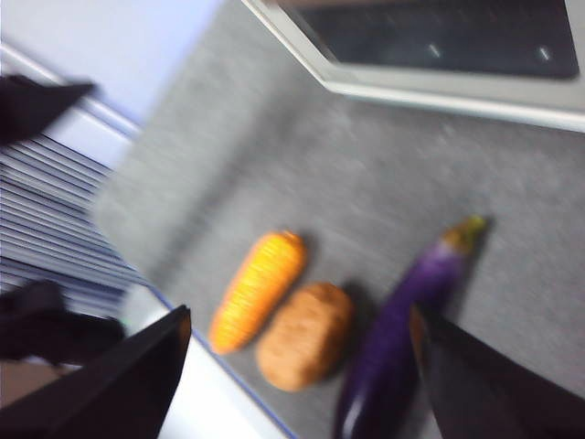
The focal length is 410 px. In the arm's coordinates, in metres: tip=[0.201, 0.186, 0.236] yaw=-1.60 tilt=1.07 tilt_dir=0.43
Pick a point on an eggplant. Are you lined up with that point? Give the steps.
Eggplant: at (380, 380)
Spot straight below the gripper: (504, 399)
Gap right in the image ≈ -0.070 m
Gap up in the image ≈ 0.013 m
Image right, in the arm's axes = (cos(yaw), sin(yaw)) = (cos(-1.60), sin(-1.60)) = (-0.029, -1.000)
Image up, in the arm's axes = (-sin(yaw), cos(yaw)) = (1.000, -0.029)
Move = gap right × image right + gap up × image up = -0.070 × (-0.029, -1.000) + 0.013 × (1.000, -0.029) = (0.015, 0.070) m
Target = tip + move = (0.201, 0.186) + (0.015, 0.070) = (0.216, 0.256) m
Length of the move = √(0.015² + 0.070²) = 0.072 m
Lined up (within 0.02 m)? 0.072 ≥ 0.02, so no
